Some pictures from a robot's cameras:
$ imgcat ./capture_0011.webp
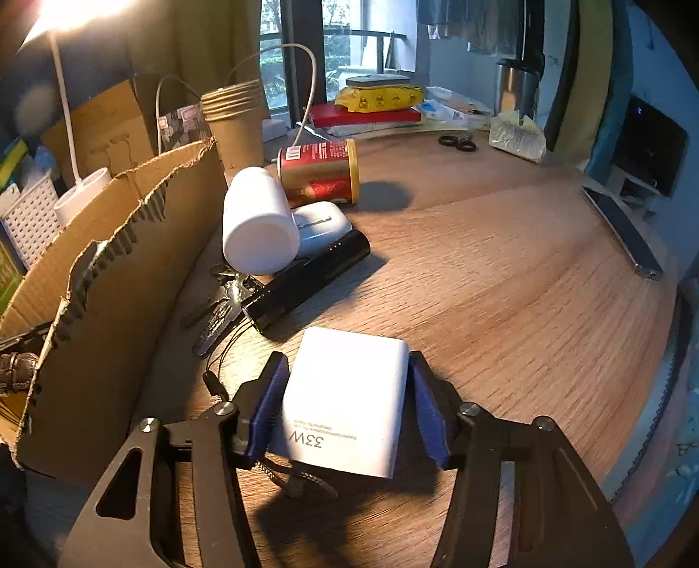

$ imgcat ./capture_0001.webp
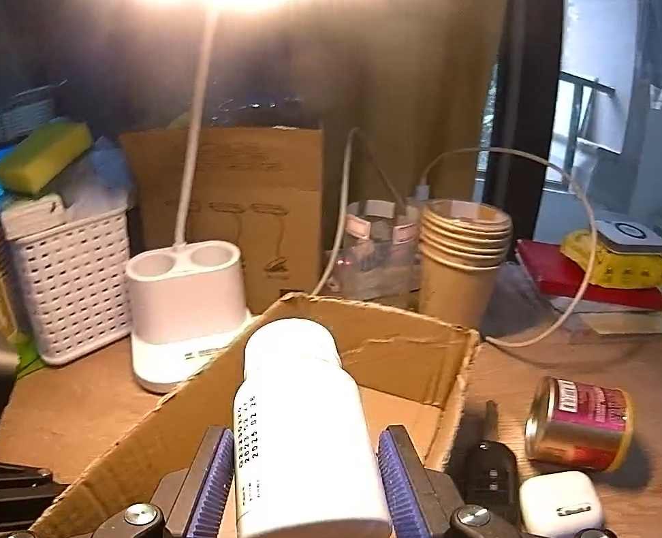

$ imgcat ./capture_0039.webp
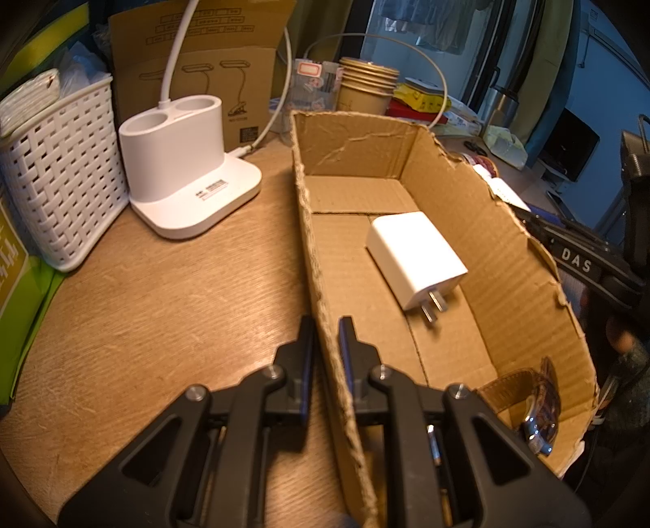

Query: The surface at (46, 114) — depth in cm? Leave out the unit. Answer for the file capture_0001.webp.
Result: 39
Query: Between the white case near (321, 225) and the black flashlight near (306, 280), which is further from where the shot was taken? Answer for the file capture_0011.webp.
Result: white case
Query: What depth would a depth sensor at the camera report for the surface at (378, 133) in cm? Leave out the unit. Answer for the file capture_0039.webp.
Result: 20
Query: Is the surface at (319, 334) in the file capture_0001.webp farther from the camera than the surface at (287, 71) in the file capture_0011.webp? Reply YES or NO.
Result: NO.
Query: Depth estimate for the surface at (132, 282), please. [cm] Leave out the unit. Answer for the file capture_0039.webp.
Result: 13
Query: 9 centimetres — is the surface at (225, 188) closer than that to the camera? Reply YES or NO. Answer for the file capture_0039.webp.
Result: NO.
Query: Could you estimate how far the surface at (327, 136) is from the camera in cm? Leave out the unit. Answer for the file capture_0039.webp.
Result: 20
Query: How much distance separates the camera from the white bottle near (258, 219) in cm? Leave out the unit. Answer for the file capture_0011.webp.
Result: 13
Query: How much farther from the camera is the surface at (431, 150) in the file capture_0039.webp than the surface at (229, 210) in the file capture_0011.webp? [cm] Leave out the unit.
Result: 5
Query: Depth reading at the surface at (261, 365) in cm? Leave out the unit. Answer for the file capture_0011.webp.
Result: 13
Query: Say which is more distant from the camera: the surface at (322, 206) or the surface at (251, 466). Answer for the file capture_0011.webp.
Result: surface at (322, 206)
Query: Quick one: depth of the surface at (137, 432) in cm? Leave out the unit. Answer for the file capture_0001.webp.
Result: 17
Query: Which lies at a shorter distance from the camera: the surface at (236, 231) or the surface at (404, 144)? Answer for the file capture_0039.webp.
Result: surface at (236, 231)
